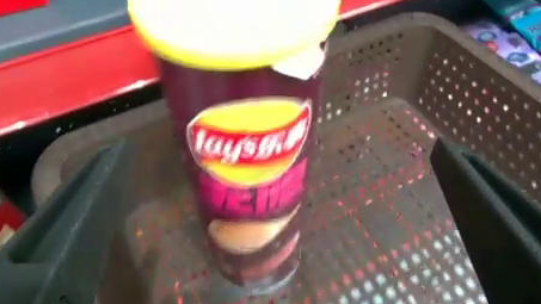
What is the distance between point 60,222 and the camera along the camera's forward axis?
0.081 meters

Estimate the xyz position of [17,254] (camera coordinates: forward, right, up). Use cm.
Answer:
(7.3, -4.9, -2.0)

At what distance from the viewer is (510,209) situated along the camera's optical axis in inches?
3.67

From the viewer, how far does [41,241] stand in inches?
3.04

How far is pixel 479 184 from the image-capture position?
0.320 ft

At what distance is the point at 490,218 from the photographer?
92mm

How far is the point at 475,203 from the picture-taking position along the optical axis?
0.322 ft

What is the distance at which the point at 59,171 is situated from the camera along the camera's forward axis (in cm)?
25.0

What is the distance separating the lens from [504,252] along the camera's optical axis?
0.086m

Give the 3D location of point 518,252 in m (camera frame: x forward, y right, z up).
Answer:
(0.082, 0.051, -0.021)
